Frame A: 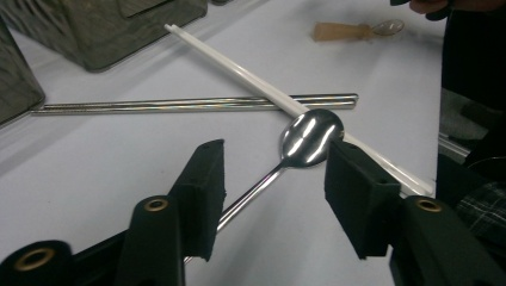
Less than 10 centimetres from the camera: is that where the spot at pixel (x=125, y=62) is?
No.
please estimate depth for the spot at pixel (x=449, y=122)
135.2 centimetres.
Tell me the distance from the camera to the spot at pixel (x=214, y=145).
9.7 centimetres.
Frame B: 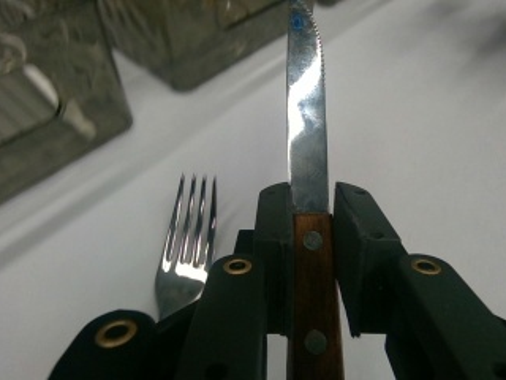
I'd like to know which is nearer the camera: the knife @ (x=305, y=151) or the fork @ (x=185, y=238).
The knife.
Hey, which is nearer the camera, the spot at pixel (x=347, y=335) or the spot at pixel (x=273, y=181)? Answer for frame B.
The spot at pixel (x=347, y=335).
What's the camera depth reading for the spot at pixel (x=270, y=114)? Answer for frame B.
22.7 centimetres.
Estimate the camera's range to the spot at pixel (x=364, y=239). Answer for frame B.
7.3 centimetres.
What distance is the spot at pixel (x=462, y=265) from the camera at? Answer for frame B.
16.8 centimetres.
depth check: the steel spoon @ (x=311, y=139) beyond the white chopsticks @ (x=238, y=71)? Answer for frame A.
No.
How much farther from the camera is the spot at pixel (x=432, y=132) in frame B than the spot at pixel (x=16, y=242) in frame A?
10.1 centimetres.
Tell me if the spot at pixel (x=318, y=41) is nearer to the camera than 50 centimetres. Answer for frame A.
Yes.
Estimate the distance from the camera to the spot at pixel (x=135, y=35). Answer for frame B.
22.6 centimetres.
